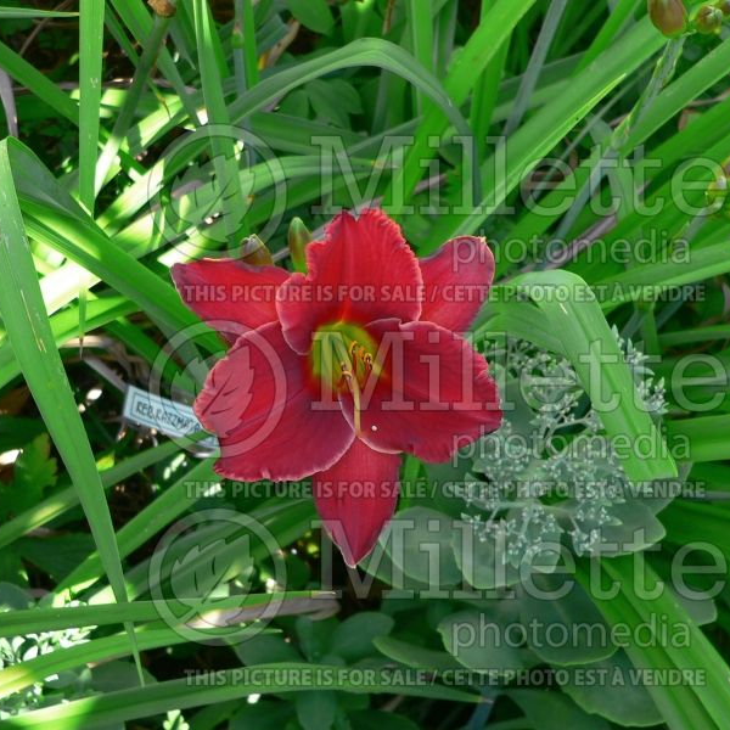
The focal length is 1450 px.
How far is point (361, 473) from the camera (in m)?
0.595
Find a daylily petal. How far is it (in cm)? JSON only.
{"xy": [269, 413], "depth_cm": 57.9}
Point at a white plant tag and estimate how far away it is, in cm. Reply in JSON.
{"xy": [163, 415], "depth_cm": 71.4}
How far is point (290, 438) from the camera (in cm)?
58.1
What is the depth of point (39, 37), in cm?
89.8
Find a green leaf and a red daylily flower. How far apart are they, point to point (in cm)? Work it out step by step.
Green leaf: pixel (35, 340), depth ~ 53.8 cm
Red daylily flower: pixel (344, 368), depth ~ 58.6 cm
Offset in the image plane ~ 11.7 cm
Depth offset = 58.6 - 53.8 = 4.8 cm
Distance = sqrt(offset in the image plane**2 + depth offset**2) = sqrt(11.7**2 + 4.8**2) = 12.6 cm
